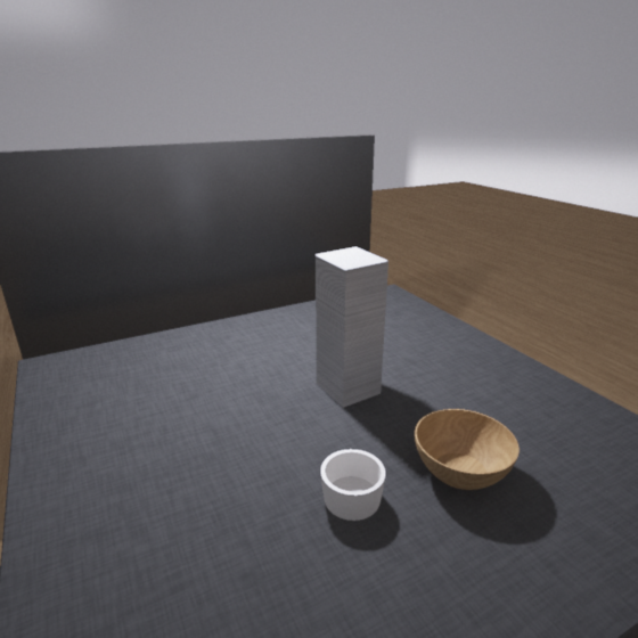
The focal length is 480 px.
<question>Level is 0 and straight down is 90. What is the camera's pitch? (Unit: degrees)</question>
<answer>roughly 25°</answer>
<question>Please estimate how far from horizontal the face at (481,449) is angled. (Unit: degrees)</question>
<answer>roughly 49°</answer>
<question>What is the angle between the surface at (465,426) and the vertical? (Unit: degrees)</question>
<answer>roughly 25°</answer>
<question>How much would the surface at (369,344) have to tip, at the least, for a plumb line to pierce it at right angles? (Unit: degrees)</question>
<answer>roughly 90°</answer>
